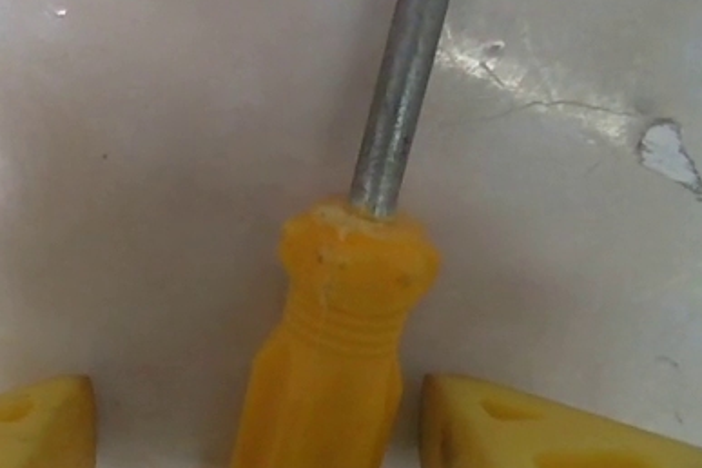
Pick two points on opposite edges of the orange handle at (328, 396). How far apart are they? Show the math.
Physical span ≈ 1.7 cm
Edges: (252, 379), (395, 412)
Apparent span = √((395 - 252)² + (412 - 379)²) = 147 px
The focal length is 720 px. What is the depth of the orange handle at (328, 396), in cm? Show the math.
Distance from the camera = focal length · physical span / apparent span = 720 · 1.7 / 147 = 8.3 cm
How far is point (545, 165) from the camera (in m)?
0.086
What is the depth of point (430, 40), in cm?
8.0
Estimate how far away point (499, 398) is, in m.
0.082
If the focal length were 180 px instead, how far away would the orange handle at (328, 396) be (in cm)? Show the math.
Distance from the camera = focal length · physical span / apparent span = 180 · 1.7 / 147 = 2.1 cm
